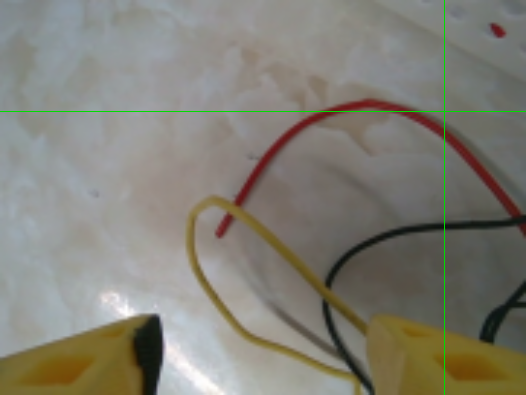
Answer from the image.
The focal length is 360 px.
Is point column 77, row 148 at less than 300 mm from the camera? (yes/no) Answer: yes
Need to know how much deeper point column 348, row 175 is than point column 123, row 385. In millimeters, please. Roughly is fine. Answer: ~85 mm
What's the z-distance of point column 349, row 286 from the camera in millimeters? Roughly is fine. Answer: ~150 mm
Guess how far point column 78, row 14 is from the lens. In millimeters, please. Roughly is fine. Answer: ~190 mm
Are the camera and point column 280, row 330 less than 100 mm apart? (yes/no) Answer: no
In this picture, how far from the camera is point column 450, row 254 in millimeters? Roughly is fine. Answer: ~145 mm
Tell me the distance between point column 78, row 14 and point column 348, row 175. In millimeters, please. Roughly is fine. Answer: ~168 mm
